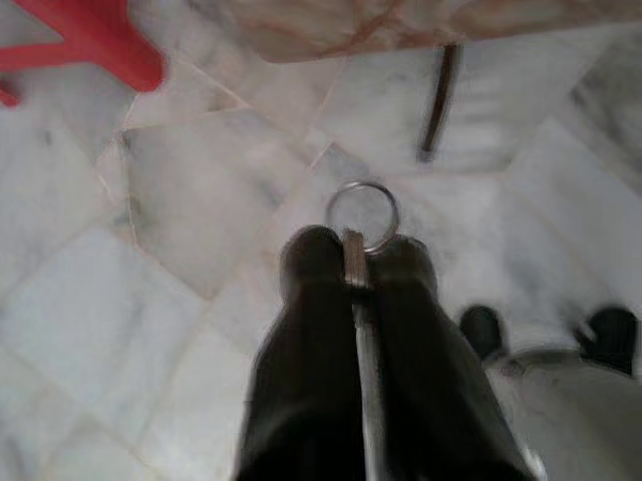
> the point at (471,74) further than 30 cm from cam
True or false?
true
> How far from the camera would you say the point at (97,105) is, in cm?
It's roughly 74.3 cm from the lens.
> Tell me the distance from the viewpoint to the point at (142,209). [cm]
Somewhere near 71.5 cm.
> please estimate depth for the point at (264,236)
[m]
Roughly 0.680 m.
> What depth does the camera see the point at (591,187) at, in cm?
Roughly 60.6 cm.
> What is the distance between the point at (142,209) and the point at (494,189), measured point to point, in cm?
Close to 58.5 cm.
